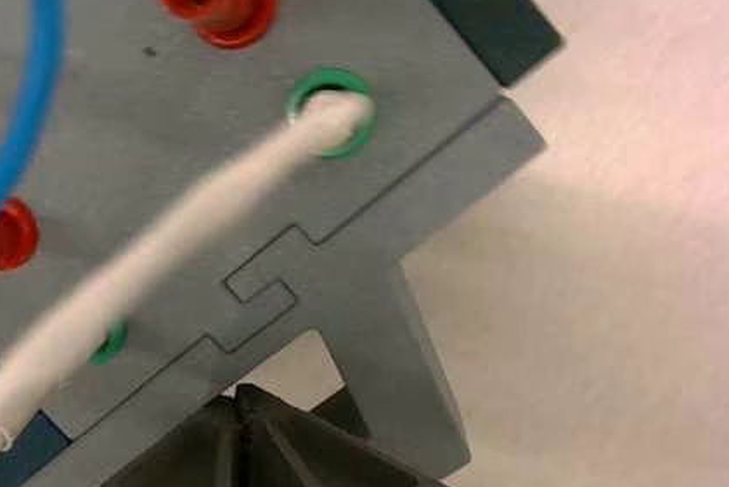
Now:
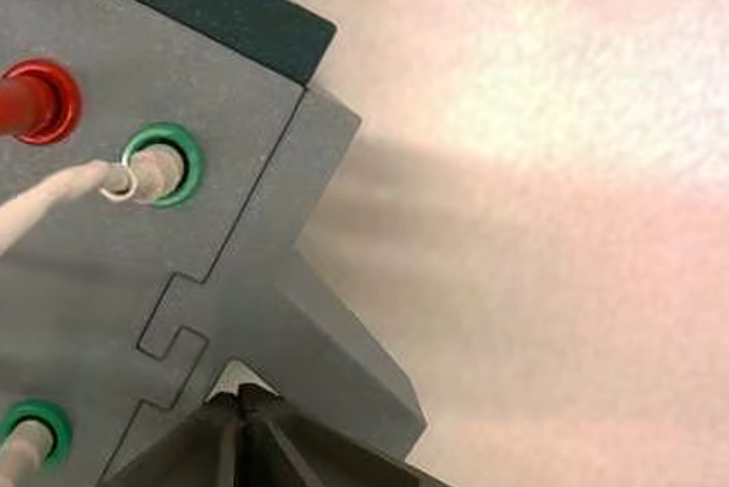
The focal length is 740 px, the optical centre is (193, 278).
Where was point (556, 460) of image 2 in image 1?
out of view
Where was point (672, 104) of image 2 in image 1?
out of view
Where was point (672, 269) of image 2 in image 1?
out of view
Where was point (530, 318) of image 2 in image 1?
out of view
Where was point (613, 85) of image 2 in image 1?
out of view
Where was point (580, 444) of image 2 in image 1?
out of view
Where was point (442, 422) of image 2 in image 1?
out of view
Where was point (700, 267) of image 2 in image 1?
out of view
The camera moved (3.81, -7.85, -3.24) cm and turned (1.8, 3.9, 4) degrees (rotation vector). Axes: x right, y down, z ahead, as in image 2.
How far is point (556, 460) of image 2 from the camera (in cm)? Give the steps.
Match in image 1: out of view, so can't triangulate
Depth by eye: about 20.7 cm
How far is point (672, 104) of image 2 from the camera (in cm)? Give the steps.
Match in image 1: out of view, so can't triangulate
Depth by eye: about 17.5 cm
